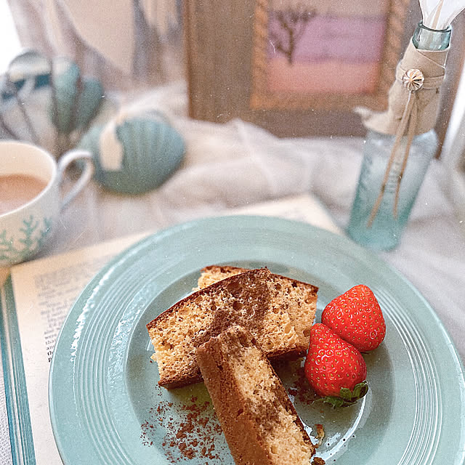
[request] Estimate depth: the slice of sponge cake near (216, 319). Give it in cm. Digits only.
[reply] 44.6
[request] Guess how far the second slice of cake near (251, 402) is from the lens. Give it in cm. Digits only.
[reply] 40.6
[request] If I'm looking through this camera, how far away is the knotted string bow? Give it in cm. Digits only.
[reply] 47.7
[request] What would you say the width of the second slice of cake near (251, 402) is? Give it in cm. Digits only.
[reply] 4.0
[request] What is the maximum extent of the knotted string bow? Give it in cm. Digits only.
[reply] 10.3
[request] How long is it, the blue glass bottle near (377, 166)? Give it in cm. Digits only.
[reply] 16.5
